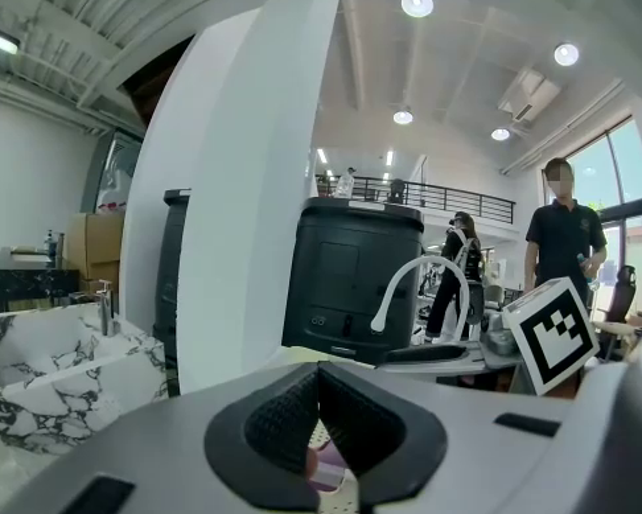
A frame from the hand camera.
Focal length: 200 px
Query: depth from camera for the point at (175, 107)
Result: 86.3cm
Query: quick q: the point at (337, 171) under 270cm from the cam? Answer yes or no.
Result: no
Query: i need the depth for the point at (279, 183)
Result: 45.1cm
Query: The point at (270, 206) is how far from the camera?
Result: 42.5cm
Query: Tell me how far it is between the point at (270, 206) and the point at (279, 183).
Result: 7.1cm
